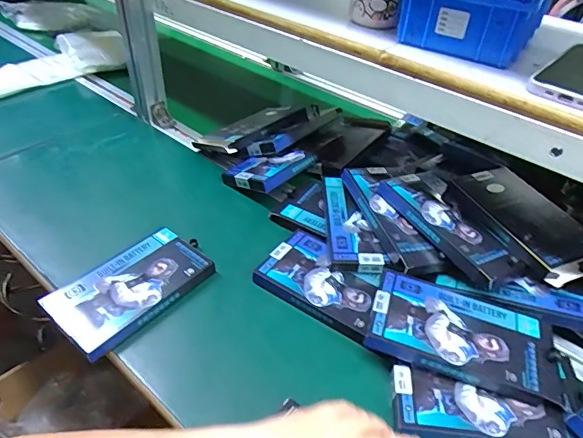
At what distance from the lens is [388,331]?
1.413 feet

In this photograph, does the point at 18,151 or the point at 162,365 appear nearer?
the point at 162,365

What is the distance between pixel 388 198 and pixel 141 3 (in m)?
0.451

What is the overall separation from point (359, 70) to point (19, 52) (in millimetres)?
914

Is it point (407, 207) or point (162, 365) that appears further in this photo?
point (407, 207)

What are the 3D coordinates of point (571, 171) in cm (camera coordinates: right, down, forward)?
(25.2, -4.3, 40.3)

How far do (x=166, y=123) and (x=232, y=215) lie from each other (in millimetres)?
256

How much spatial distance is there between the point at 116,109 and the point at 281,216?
17.41 inches

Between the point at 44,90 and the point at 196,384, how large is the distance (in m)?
0.745

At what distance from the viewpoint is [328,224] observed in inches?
22.30

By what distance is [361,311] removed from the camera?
483mm

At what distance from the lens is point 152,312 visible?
1.573 ft

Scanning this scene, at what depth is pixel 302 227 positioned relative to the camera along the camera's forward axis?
0.582 metres

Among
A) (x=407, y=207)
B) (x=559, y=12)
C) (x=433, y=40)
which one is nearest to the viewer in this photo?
(x=433, y=40)

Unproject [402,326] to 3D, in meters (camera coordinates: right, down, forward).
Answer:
(0.109, 0.105, 0.439)

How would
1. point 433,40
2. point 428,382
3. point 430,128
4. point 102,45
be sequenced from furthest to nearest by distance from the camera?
point 102,45 → point 430,128 → point 433,40 → point 428,382

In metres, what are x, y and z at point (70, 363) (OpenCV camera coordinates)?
(-0.444, 0.291, 0.898)

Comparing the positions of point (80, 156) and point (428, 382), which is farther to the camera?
point (80, 156)

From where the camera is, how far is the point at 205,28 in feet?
2.618

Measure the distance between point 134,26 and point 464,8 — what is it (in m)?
0.475

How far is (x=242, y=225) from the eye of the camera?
2.079 feet

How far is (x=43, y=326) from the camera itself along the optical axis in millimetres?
1208

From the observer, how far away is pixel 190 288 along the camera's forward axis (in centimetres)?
51.4
